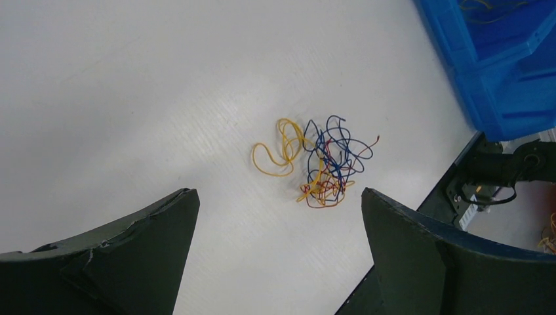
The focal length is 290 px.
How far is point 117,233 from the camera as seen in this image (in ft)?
0.275

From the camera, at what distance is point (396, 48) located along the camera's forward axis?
466 mm

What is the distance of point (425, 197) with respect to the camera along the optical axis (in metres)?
0.509

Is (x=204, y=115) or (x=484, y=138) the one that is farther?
(x=484, y=138)

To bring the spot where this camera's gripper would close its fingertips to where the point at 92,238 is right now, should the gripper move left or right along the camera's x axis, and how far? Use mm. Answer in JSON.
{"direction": "left", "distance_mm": 53}

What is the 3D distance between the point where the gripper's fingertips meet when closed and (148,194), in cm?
22.1

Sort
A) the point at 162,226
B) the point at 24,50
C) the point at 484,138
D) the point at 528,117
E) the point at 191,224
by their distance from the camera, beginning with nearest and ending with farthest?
the point at 162,226
the point at 191,224
the point at 24,50
the point at 528,117
the point at 484,138

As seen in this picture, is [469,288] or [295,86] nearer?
[469,288]

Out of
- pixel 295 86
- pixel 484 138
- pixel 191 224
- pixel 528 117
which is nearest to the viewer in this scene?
pixel 191 224

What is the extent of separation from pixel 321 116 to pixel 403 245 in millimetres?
321

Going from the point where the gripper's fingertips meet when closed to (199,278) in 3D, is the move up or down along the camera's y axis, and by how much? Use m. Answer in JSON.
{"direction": "down", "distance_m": 0.130}

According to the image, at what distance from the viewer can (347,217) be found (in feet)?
1.423

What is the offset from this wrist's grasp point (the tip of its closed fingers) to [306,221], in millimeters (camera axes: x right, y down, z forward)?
(34, 74, 253)

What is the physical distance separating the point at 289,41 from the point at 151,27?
0.169 meters

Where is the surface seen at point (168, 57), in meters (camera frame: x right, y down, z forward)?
(-0.129, -0.110, 0.315)

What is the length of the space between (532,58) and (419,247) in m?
0.749

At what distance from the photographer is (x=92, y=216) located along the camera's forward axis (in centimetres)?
28.9

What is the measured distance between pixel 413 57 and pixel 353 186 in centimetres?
24.7

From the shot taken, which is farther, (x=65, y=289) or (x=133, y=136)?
(x=133, y=136)

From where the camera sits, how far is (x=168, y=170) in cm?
32.0

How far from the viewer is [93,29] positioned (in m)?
0.284

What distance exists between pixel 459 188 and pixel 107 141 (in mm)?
583

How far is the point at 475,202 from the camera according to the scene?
0.561 m

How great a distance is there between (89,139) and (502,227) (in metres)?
0.798

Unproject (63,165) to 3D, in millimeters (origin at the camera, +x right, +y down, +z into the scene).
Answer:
(-218, 9, 277)

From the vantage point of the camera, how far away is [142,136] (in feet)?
1.007

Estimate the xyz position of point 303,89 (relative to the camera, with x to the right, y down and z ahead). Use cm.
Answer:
(2.7, -9.1, 39.2)
